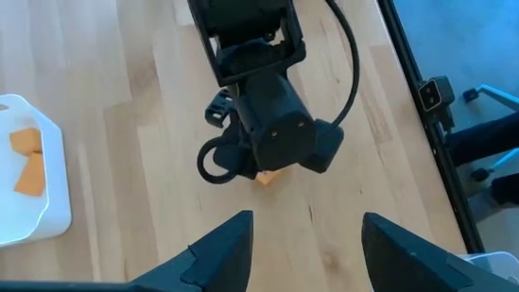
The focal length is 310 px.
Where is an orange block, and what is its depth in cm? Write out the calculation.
Pixel: (25, 138)
Edges: (23, 129), (29, 153)
Size in the image = √((29 − 23)² + (153 − 129)²) = 25 px
Actual size ≈ 3.6 cm
Depth = focal length × actual size ÷ size in the image = 310 × 3.6 ÷ 25 = 44.6 cm
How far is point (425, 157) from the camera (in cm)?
52.5
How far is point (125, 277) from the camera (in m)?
0.446
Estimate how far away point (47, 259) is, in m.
0.444
